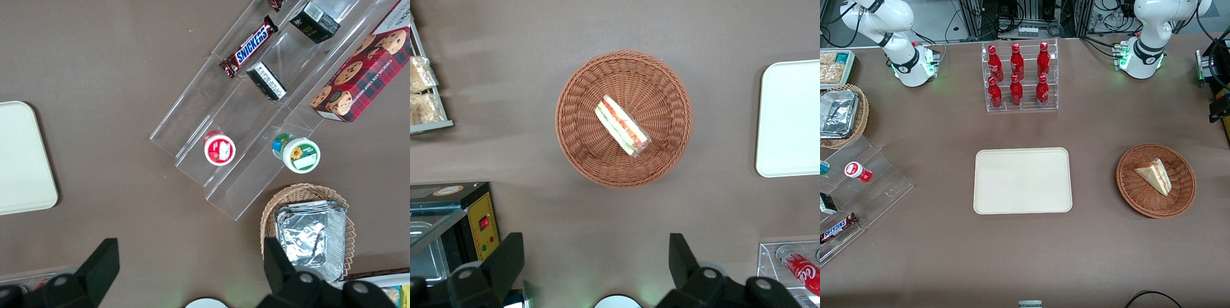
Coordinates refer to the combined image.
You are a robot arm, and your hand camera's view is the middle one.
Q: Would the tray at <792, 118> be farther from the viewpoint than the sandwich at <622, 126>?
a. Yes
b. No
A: a
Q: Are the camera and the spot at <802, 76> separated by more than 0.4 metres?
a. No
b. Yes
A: b
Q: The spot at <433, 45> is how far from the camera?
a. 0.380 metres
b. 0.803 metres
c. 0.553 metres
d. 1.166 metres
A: c
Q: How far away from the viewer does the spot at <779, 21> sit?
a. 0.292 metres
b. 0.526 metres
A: b
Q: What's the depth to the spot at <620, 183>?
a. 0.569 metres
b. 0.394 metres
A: a
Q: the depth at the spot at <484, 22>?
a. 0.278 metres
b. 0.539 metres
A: b
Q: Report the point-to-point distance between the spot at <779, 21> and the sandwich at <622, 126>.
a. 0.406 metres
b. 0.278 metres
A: a
